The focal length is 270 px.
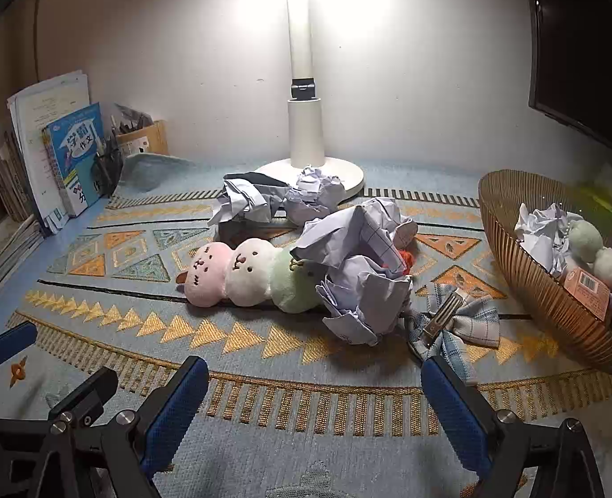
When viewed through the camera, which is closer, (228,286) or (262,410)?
(262,410)

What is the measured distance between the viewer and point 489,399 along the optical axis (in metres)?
0.117

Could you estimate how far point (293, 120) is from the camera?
0.340m

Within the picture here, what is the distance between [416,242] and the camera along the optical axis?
247 mm

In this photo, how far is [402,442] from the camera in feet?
0.352

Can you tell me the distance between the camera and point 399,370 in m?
0.143

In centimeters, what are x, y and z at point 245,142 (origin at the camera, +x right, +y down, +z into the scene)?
(-10.3, -18.4, 43.7)

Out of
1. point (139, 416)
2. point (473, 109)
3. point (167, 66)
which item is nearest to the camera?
point (139, 416)

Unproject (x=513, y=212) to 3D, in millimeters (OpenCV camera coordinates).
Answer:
(223, -48, 234)

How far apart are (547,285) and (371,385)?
116 millimetres

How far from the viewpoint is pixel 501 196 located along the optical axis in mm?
229

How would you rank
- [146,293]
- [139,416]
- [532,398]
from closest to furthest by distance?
[139,416]
[532,398]
[146,293]

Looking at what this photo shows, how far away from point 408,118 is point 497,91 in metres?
0.167

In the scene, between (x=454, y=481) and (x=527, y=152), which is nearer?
(x=454, y=481)

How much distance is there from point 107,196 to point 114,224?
187 mm

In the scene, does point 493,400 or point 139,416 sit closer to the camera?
point 139,416

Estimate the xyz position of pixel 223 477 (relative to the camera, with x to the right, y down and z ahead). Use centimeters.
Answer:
(-4.3, 11.2, 9.7)

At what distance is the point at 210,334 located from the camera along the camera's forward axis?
0.574 ft

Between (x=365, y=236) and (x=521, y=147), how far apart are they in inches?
16.62

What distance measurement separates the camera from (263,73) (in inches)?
14.45

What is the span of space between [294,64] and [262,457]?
15.53 inches

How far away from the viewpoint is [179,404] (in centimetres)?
7.5

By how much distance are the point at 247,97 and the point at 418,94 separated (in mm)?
267
